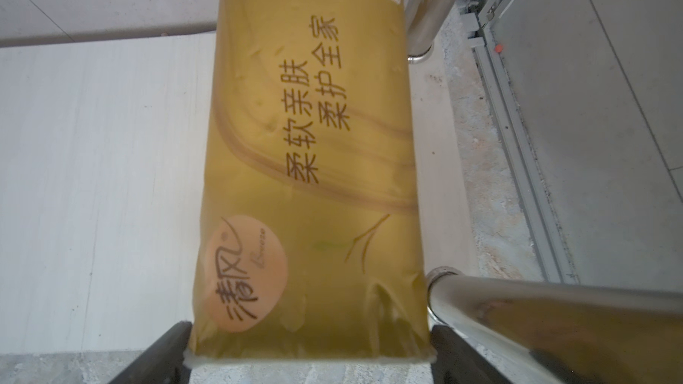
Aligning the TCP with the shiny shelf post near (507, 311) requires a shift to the right.
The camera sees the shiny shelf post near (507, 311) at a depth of 0.093 m.
